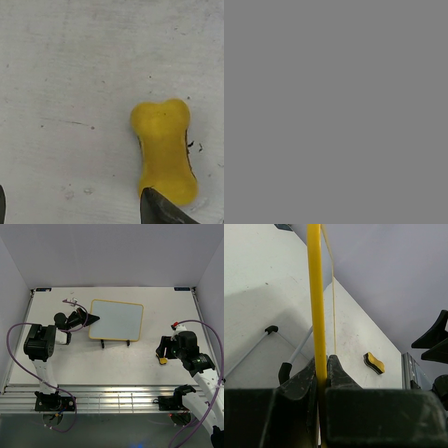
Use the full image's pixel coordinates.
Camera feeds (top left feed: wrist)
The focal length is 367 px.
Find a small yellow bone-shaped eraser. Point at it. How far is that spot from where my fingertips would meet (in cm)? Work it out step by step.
Where the fingertips would meet: pixel (71, 194), depth ~ 14.9 cm
Small yellow bone-shaped eraser: pixel (164, 153), depth ~ 25.0 cm
Forward = object depth - fingertip depth = 25.0 - 14.9 = 10.1 cm
Right of the fingertips ~ 5.9 cm
Down from the fingertips ~ -1.7 cm
Total distance = sqrt(forward**2 + right**2 + down**2) = sqrt(10.1**2 + 5.9**2 + (-1.7)**2) = 11.8 cm
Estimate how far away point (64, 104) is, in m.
0.28
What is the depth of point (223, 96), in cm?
25.6
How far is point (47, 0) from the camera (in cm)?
28.3
